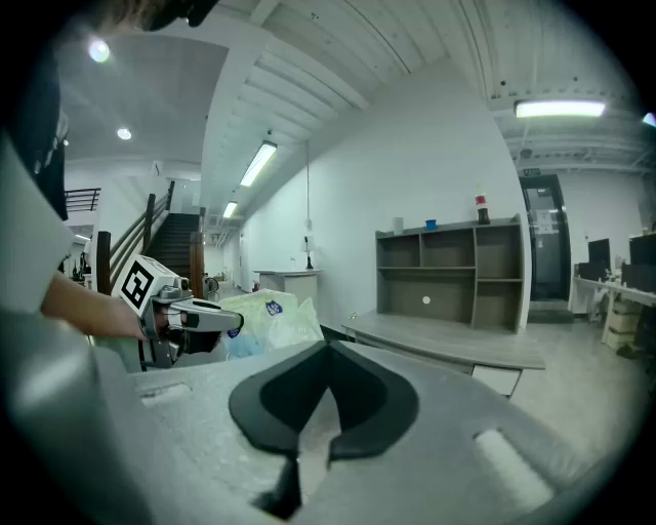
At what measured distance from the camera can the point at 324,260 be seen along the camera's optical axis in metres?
1.698

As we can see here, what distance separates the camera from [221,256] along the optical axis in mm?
4598

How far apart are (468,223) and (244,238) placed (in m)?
4.830

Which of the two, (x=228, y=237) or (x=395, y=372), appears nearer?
(x=395, y=372)

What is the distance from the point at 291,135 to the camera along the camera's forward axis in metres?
1.856

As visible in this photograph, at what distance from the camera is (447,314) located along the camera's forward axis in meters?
0.820

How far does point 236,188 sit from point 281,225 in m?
1.812

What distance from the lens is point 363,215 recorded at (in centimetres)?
131.5

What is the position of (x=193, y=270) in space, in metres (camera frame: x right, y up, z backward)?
(-1.831, -0.105, -1.703)

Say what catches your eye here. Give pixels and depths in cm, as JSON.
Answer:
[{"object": "pack", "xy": [269, 319], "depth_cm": 20.1}]

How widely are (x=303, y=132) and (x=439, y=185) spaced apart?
1.997 metres

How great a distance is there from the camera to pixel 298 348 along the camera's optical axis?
0.096m

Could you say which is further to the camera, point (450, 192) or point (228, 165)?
point (228, 165)

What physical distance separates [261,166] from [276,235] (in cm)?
113.6

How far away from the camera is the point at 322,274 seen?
5.646ft

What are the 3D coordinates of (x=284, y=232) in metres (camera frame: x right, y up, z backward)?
(-0.695, 0.477, -2.367)

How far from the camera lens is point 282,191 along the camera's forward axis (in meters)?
2.473

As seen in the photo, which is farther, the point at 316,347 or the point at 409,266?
the point at 409,266
